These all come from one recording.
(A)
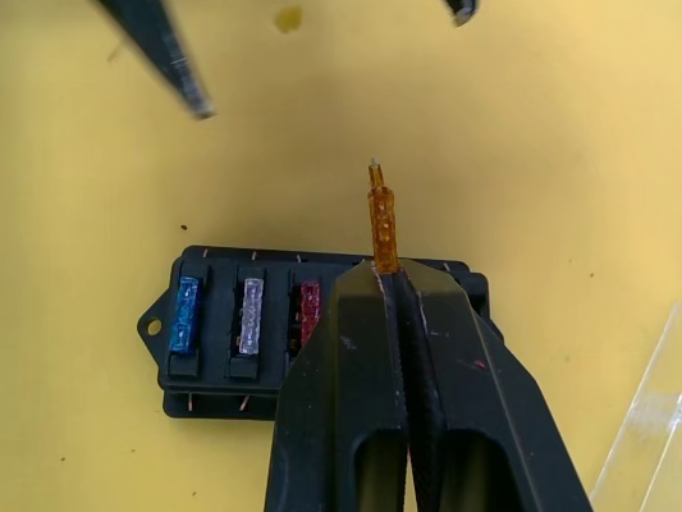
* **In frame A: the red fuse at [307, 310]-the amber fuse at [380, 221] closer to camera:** the amber fuse
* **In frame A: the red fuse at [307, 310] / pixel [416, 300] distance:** 6.9 centimetres
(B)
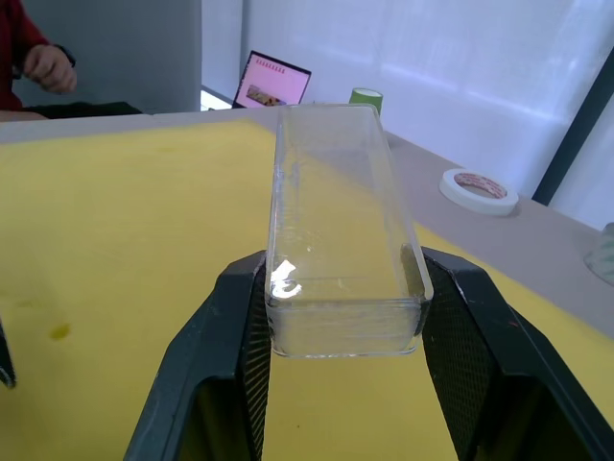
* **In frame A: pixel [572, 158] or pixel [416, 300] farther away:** pixel [572, 158]
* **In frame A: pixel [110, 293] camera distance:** 15.8 centimetres
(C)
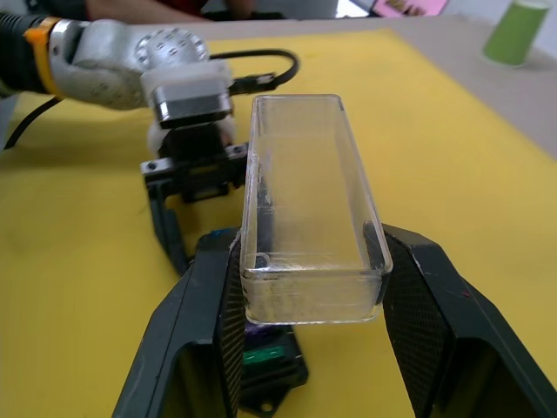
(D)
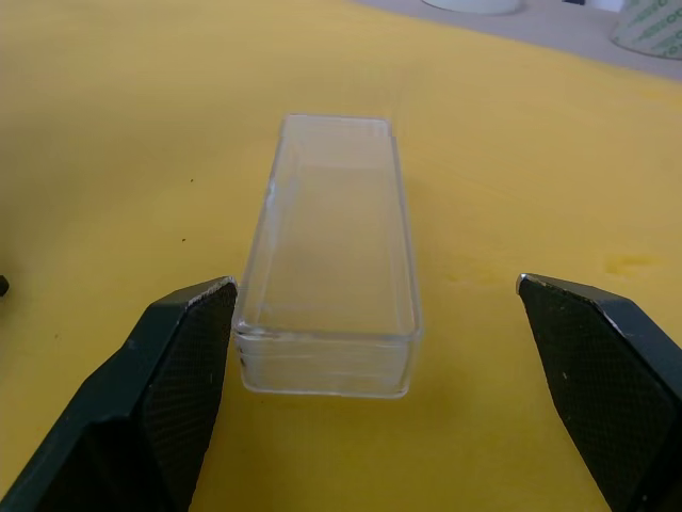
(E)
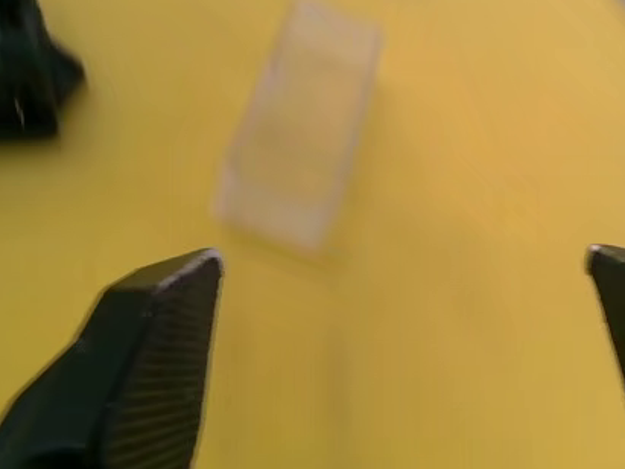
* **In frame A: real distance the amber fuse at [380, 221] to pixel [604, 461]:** 11.8 centimetres
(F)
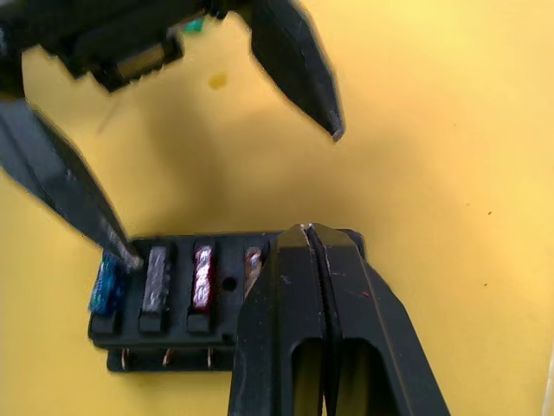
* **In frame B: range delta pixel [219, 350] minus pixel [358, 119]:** -7.9 centimetres
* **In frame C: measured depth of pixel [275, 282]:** 7.8 centimetres
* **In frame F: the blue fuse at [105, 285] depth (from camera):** 11.5 centimetres
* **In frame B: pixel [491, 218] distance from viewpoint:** 51.0 centimetres
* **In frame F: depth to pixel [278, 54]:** 12.5 centimetres
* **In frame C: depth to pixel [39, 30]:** 24.5 centimetres
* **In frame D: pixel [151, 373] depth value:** 6.0 centimetres
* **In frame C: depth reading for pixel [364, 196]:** 10.1 centimetres
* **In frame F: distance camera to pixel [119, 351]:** 12.4 centimetres
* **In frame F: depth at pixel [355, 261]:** 7.2 centimetres
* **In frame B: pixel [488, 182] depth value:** 56.0 centimetres
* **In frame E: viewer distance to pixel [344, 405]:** 15.9 centimetres
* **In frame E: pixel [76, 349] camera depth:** 6.8 centimetres
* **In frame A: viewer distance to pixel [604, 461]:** 15.9 centimetres
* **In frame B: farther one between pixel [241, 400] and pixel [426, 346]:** pixel [426, 346]
